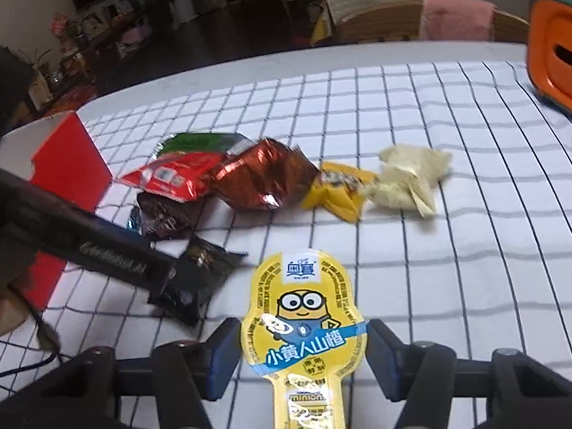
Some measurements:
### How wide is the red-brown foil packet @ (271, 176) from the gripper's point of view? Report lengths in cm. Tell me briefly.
Probably around 7.6 cm.

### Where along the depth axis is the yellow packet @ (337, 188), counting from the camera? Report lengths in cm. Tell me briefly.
31.9 cm.

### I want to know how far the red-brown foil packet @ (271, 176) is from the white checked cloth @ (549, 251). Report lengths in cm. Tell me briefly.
Just about 23.6 cm.

